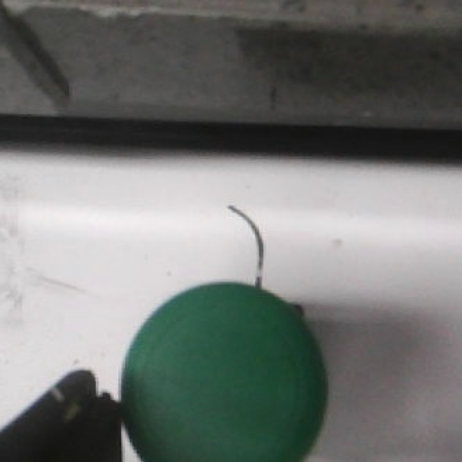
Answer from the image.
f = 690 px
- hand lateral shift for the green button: 1.5 centimetres left
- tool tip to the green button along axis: 1.2 centimetres
